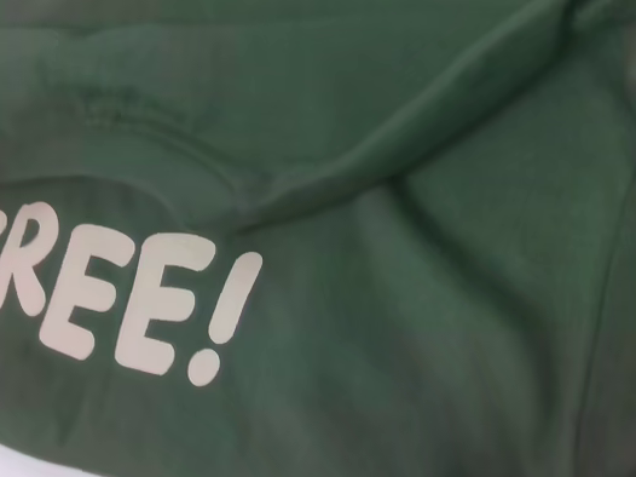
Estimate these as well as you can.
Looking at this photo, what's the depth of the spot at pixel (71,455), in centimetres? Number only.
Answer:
28.3
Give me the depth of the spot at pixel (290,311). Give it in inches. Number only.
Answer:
10.0
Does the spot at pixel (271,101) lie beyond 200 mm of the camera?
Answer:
yes
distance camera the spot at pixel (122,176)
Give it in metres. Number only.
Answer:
0.308
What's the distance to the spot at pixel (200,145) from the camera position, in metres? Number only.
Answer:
0.292
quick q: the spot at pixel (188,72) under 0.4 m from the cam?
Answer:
yes
